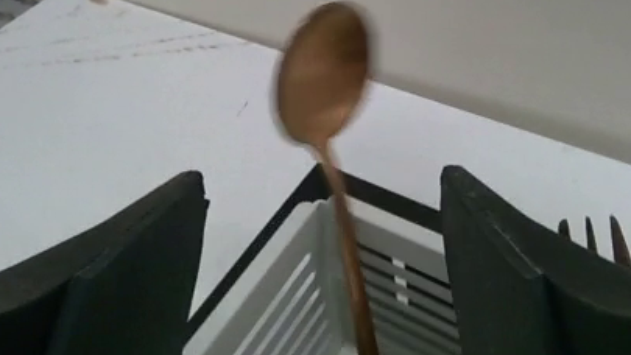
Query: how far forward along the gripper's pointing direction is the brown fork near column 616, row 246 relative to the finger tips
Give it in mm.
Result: approximately 74 mm
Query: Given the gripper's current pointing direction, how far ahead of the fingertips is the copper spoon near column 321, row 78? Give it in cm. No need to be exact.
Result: approximately 6 cm
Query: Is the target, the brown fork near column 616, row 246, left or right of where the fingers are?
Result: right
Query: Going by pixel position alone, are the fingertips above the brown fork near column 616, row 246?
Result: yes
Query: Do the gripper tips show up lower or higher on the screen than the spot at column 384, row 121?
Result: lower
